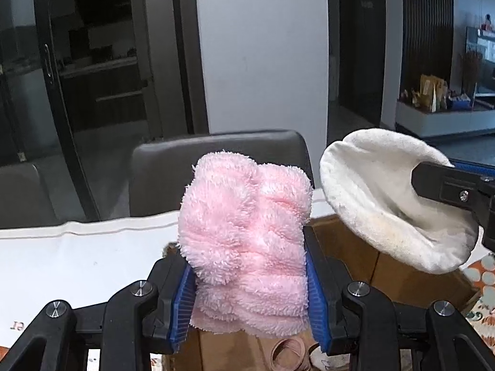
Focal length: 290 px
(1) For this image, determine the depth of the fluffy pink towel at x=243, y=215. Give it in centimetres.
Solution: Looks like 8.9cm.
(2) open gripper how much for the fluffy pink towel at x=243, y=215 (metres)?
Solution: Roughly 0.039m.
